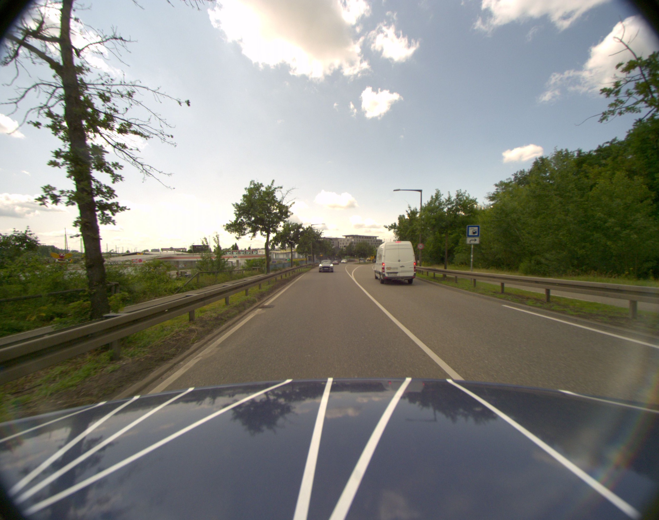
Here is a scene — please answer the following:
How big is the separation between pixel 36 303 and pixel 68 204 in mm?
3825

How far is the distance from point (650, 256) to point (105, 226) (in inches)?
792

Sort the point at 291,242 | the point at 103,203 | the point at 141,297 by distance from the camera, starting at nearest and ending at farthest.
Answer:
the point at 103,203 < the point at 141,297 < the point at 291,242

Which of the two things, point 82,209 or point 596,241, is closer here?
point 82,209

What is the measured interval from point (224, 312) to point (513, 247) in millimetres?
19823

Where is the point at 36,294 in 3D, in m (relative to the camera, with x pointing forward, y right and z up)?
(5.86, -7.45, -0.82)

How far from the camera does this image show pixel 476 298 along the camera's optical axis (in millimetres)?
8983

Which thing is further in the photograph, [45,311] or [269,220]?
[269,220]

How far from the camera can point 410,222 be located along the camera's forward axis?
27.3 m

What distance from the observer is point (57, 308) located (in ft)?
21.1

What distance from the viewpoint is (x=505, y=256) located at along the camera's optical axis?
65.6 ft

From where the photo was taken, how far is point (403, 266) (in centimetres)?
1191

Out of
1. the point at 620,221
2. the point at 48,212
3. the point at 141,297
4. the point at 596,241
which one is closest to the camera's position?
the point at 48,212

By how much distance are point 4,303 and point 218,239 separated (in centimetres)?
1216

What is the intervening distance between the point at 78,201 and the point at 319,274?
21947 millimetres

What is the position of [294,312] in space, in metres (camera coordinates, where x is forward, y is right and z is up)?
(7.53, -1.18, -1.62)

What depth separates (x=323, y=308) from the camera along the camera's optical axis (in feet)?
26.2

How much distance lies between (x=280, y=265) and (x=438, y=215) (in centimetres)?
2524

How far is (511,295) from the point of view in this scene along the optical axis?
9445 millimetres

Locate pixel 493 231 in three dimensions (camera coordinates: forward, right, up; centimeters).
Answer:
(1854, 1306, 249)

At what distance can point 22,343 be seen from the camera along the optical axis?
4.87m

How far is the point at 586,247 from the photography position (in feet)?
38.7
